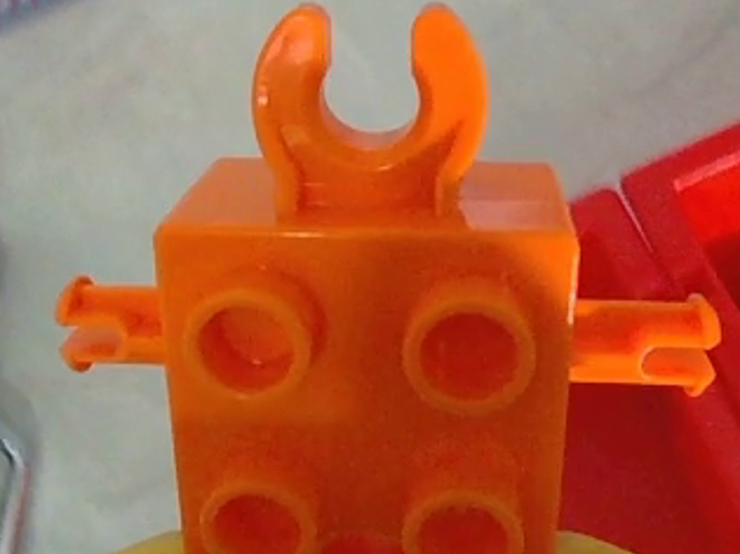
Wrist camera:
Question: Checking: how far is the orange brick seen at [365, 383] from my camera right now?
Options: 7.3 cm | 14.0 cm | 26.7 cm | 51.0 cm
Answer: 7.3 cm

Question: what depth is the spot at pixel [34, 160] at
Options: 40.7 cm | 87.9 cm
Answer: 40.7 cm

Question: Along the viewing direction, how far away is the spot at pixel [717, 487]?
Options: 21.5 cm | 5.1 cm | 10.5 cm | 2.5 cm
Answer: 21.5 cm

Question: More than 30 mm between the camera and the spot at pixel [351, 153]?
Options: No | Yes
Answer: Yes

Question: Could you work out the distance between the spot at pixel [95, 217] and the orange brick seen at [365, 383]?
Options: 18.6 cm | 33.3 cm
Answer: 33.3 cm

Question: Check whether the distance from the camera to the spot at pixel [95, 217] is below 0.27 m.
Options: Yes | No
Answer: No

